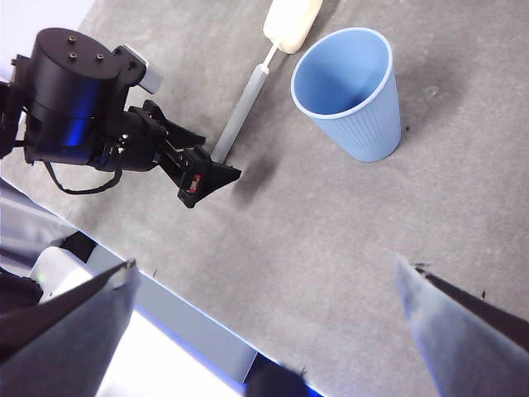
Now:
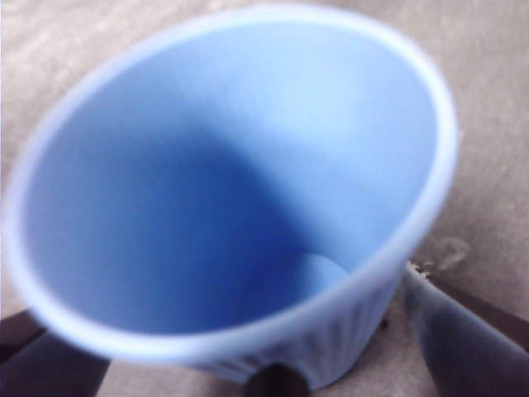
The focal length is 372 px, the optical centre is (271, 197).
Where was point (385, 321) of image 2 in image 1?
[407, 127]
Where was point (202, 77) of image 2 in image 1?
[321, 58]
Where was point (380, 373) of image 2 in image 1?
[407, 144]
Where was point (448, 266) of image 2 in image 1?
[430, 98]
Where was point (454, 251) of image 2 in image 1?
[432, 91]
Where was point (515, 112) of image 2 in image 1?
[457, 16]
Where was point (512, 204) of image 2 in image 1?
[456, 63]
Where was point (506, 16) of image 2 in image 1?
out of view
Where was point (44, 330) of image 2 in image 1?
on the gripper
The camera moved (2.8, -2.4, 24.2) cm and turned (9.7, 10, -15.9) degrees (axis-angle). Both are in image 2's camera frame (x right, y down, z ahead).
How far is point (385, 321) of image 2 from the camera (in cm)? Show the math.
Same point in image 1: (407, 127)
Lens distortion: small
Corrected for the turn = (407, 127) rotated by (-9.7, -10, 15.9) degrees = (341, 221)
Parallax in y = 221 − 321 = -100 px
Pixels from centre = 221 − 197 = 24 px
Depth = (focal length × move down − pixels from centre × move ahead) / parallax = (372 × (-2.4) − 24 × 24.2) / (-100) = (-892.8 − 580.8) / (-100) = -1473.6 / (-100) = 14.7 cm
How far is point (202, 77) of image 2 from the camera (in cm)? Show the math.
Same point in image 1: (321, 58)
Lens distortion: small
Corrected for the turn = (321, 58) rotated by (-9.7, -10, 15.9) degrees = (281, 136)
Parallax in x = 281 − 202 = 79 px
Pixels from centre = 281 − 271 = 10 px
Depth = (focal length × move right − pixels from centre × move ahead) / parallax = (372 × 2.8 − 10 × 24.2) / 79 = (1041.6 − 242) / 79 = 799.6 / 79 = 10.1 cm
